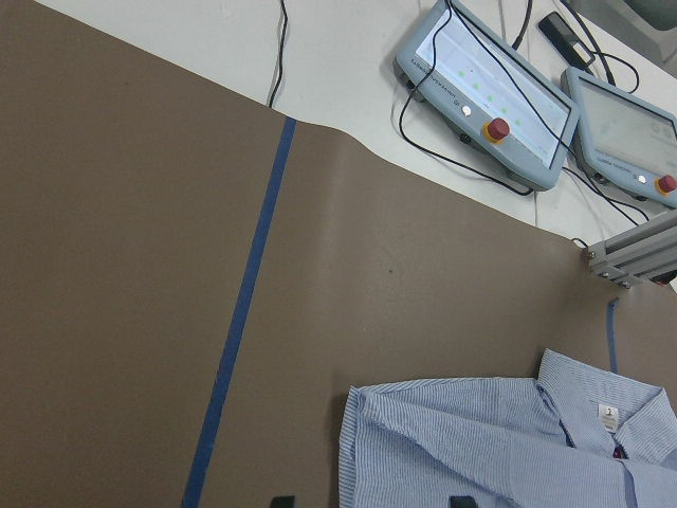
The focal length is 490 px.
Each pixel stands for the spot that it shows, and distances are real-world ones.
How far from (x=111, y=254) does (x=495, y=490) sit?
1.133ft

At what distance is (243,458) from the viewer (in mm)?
323

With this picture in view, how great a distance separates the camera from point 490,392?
43.0 cm

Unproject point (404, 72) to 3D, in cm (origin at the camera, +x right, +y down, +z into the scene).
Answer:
(9.0, -25.2, 67.3)

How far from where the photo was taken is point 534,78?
0.79 m

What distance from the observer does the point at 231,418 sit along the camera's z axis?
329 millimetres

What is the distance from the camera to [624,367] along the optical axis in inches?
20.68

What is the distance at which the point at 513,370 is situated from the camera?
0.46 metres

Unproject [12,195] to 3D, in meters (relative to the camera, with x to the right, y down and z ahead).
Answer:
(-0.214, -0.040, 0.321)

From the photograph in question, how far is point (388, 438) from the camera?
1.219 ft

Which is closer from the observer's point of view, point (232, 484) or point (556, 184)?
point (232, 484)

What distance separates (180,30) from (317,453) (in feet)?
1.58

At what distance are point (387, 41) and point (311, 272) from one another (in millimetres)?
466

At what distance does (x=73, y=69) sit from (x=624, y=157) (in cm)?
82.8

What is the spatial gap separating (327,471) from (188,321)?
0.469 ft

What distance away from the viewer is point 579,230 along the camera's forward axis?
755mm

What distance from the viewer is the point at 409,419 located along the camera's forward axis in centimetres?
38.1

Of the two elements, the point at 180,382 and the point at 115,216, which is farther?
the point at 115,216

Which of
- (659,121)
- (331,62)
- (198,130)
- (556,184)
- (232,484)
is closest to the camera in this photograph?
(232,484)

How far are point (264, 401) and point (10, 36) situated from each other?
32.6cm

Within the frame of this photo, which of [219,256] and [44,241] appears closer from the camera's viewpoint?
[44,241]

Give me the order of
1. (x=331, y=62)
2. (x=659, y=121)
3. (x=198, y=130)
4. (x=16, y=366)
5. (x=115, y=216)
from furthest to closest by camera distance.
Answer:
(x=659, y=121) > (x=331, y=62) > (x=198, y=130) > (x=115, y=216) > (x=16, y=366)

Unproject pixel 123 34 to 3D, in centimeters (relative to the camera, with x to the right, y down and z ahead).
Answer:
(-23.2, -23.9, 52.7)
